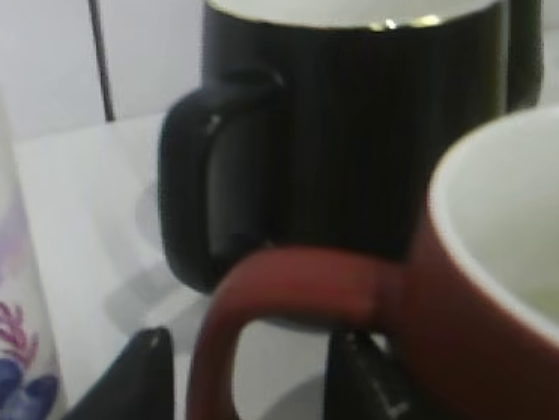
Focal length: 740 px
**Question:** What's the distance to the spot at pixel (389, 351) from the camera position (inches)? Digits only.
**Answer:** 4.4

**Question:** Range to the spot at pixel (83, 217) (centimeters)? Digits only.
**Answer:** 26.5

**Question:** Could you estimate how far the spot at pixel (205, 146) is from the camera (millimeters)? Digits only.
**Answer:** 163

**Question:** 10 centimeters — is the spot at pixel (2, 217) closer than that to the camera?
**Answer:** No.

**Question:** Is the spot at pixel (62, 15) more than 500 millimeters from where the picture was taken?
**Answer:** No.

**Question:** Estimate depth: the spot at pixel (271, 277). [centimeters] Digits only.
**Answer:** 11.2

